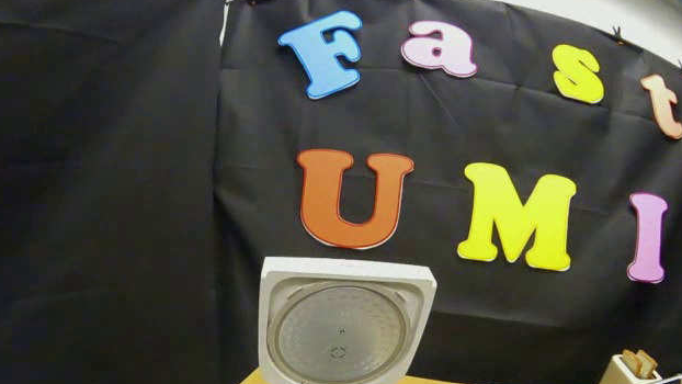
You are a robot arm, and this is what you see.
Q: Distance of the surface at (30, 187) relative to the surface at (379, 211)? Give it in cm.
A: 84.0cm.
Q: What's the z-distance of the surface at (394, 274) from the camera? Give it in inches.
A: 16.0in.
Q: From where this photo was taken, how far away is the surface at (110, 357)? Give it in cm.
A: 61.3cm.
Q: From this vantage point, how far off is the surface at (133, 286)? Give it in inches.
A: 27.8in.
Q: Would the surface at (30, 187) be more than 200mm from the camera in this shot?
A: Yes.
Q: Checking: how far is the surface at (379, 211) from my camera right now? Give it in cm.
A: 92.8cm.
